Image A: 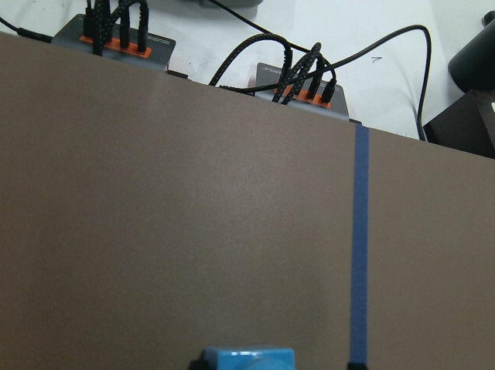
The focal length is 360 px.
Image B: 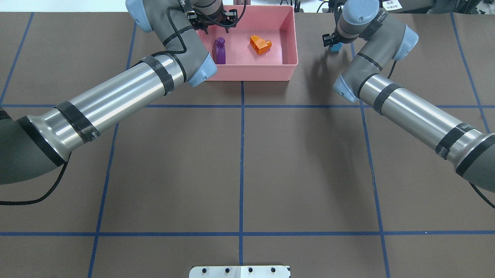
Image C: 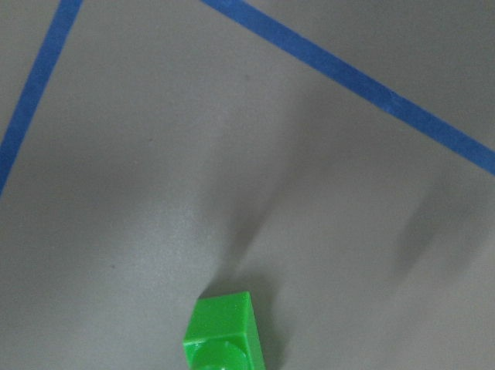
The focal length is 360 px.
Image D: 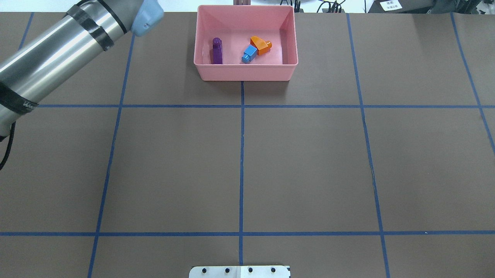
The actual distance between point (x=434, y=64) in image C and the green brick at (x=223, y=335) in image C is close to 6.5 in.
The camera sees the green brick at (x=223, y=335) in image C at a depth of 6.6 in.
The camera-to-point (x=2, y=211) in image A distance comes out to 6.7 in.
